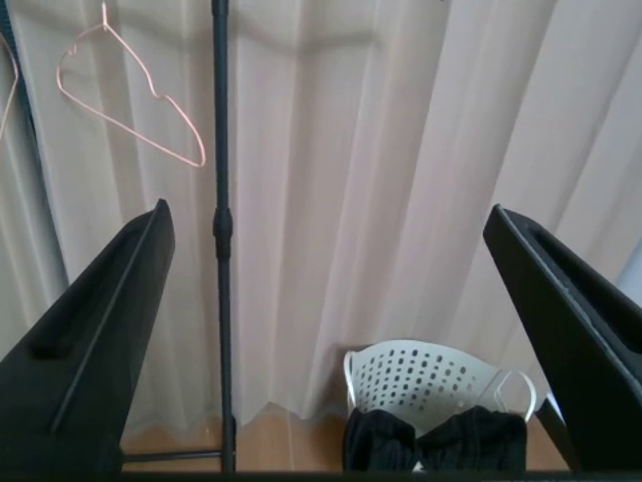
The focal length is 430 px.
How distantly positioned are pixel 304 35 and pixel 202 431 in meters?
1.10

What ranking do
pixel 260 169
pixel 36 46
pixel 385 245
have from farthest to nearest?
pixel 385 245 → pixel 260 169 → pixel 36 46

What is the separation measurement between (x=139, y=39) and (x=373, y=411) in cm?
88.7

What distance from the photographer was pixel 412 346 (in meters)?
1.26

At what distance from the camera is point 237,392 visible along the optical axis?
1221 mm

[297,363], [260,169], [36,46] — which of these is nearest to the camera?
[36,46]

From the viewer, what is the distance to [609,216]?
1.07 m

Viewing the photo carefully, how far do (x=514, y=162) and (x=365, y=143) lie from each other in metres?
0.32

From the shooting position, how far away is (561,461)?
1.35m

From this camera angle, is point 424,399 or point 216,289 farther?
point 424,399

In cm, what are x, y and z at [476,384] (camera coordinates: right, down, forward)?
(42.4, 39.4, 121.9)

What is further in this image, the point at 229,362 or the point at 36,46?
the point at 229,362

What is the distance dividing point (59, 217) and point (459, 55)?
823 millimetres

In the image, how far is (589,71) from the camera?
2.837 ft

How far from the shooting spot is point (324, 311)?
43.23 inches

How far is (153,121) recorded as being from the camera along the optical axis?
0.79 meters

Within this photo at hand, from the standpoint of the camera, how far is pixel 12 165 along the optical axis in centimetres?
77.3

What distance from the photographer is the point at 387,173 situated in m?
0.95

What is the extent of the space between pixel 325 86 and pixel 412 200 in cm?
31.0

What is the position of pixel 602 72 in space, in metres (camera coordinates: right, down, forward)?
(0.543, -0.325, 0.869)

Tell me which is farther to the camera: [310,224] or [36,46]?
[310,224]

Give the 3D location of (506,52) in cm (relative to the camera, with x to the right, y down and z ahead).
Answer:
(34.1, -34.8, 82.5)

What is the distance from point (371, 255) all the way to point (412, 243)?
105 mm
